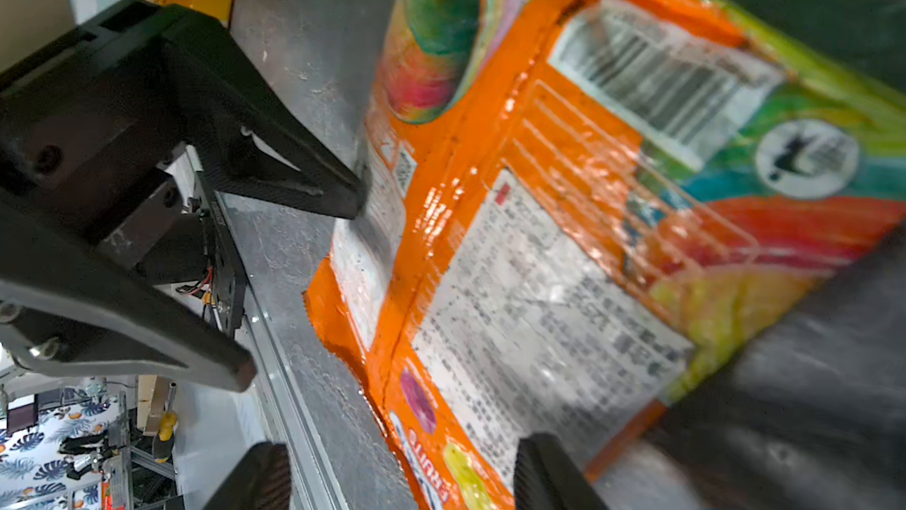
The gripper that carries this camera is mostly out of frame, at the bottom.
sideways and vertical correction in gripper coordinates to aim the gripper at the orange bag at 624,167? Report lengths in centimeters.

Move the gripper 4.0 cm to the right and 5.6 cm up.

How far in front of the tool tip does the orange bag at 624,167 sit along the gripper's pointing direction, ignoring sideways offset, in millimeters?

Roughly 17 mm ahead of the tips.

